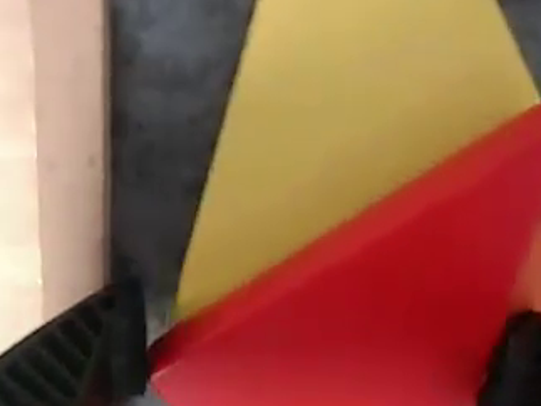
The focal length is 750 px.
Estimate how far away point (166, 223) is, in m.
0.12
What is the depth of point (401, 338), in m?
0.10
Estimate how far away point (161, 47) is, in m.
0.11
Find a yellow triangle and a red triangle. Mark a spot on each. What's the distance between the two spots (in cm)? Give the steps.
Yellow triangle: pixel (379, 62), depth ≈ 10.2 cm
Red triangle: pixel (327, 381), depth ≈ 10.7 cm
Gap in the image plane ≈ 4.5 cm
Depth gap = 10.7 - 10.2 = 0.5 cm
Total distance = √(gap in the image plane² + depth gap²) = √(4.5² + 0.5²) = 4.5 cm
